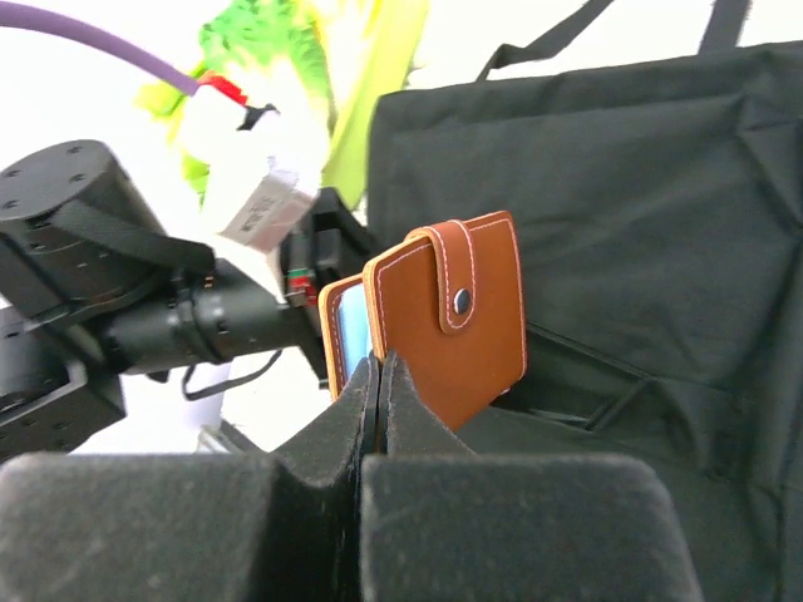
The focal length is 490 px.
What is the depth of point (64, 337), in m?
0.231
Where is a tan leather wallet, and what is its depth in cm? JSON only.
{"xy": [444, 300], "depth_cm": 16.3}
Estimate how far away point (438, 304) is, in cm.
16.3
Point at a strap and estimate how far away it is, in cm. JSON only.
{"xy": [77, 218], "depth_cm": 19.3}
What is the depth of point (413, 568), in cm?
3.0
